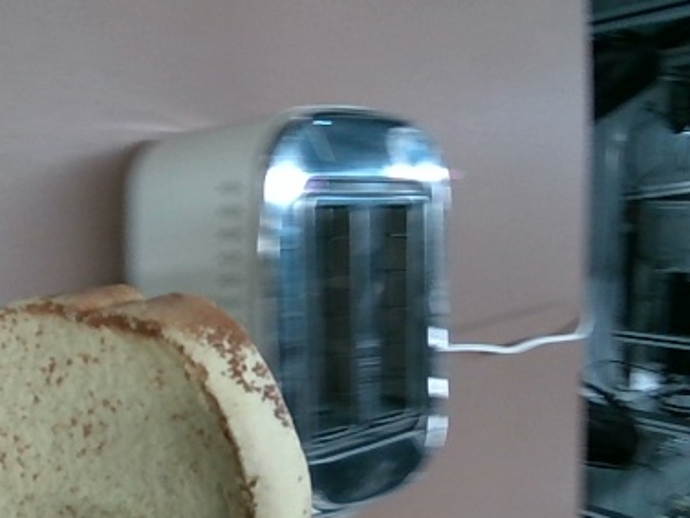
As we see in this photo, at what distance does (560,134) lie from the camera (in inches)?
35.81

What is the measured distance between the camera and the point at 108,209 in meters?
0.504

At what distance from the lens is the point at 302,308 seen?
403 mm

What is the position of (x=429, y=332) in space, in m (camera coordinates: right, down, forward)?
(0.057, 0.051, 0.487)

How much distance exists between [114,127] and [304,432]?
0.856 feet

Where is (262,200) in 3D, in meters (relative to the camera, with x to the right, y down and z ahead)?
(-0.045, -0.031, 0.388)

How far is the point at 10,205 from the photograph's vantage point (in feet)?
1.497

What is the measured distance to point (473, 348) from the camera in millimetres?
807

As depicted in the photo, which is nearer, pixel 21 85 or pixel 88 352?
pixel 88 352

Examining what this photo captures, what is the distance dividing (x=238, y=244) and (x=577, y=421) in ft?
2.381

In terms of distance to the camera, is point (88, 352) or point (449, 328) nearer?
point (88, 352)

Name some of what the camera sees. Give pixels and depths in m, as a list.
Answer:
- bread (83, 471): 0.157 m

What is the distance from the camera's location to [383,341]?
0.484 metres

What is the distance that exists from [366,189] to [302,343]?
0.333 ft

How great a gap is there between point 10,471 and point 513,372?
0.761 m

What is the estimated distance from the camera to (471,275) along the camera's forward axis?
2.621 ft

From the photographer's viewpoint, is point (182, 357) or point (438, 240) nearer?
point (182, 357)

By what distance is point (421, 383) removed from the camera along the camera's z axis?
487 millimetres
